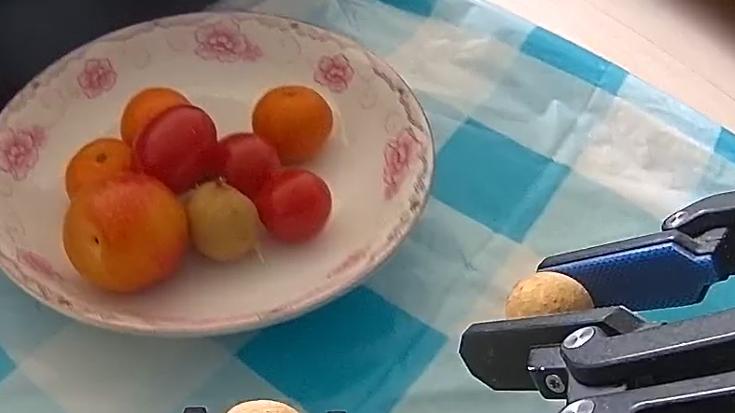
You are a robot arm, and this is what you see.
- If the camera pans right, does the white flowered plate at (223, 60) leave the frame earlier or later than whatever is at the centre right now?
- earlier
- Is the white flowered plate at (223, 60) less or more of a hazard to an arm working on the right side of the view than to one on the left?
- less
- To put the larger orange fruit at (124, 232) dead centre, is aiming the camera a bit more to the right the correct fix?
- no
